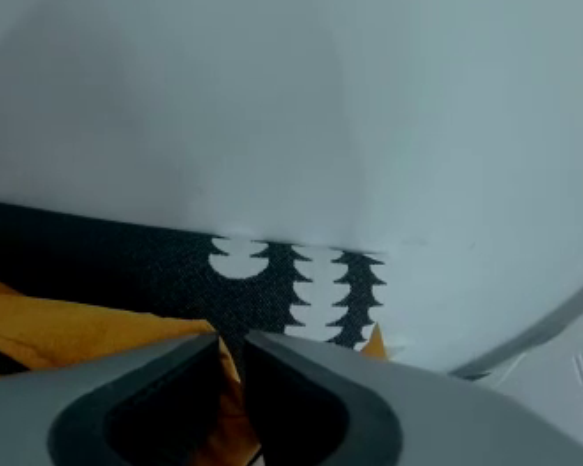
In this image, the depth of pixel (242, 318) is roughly 0.19 metres.
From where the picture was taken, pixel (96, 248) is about 0.18 metres away.
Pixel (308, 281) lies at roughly 0.21 metres from the camera.
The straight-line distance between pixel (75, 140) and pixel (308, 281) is 0.20 metres.
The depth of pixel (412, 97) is 0.14 metres.
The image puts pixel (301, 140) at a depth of 0.16 metres.
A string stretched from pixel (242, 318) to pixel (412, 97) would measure 0.18 metres.
